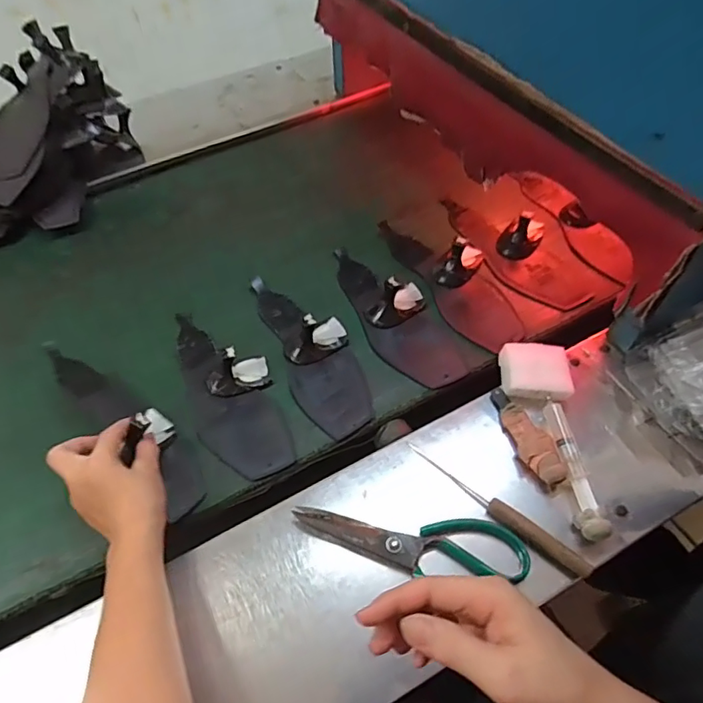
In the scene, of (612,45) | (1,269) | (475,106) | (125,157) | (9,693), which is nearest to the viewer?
(9,693)

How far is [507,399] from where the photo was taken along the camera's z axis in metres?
0.562

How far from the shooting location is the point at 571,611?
1.143 meters

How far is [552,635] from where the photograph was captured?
291mm

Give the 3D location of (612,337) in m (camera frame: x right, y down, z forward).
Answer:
(0.297, -0.014, 0.610)

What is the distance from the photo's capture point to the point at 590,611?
113.4cm

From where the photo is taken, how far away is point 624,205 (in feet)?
1.734

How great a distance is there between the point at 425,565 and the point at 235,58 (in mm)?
1979

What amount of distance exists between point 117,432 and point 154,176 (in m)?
0.516

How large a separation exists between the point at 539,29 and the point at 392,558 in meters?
0.548

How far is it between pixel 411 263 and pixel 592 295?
23.4cm

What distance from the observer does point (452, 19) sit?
677 millimetres

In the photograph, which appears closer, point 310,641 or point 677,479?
point 310,641

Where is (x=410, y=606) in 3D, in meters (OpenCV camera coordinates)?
(0.036, 0.154, 0.306)

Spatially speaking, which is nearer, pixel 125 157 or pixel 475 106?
pixel 475 106

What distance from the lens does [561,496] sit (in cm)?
50.1

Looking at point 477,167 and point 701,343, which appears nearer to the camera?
point 701,343

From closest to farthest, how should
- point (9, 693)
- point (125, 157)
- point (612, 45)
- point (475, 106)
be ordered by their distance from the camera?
1. point (9, 693)
2. point (612, 45)
3. point (475, 106)
4. point (125, 157)

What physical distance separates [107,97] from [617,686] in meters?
0.927

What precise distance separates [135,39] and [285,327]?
154.5cm

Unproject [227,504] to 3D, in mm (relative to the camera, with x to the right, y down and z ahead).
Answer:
(-124, 155, 517)

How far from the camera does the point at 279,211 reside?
78.8cm

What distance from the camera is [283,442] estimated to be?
1.839 ft
